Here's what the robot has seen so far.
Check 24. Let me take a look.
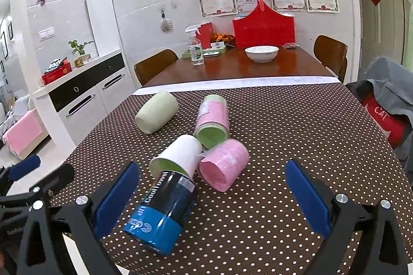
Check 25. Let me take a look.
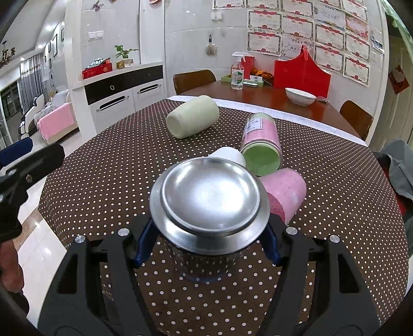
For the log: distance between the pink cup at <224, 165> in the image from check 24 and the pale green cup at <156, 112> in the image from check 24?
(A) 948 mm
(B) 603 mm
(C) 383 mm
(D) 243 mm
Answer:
(D) 243 mm
